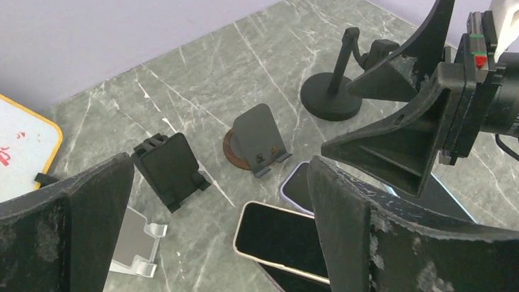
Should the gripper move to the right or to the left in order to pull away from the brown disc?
left

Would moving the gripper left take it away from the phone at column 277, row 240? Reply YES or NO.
YES

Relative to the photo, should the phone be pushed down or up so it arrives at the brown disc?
up

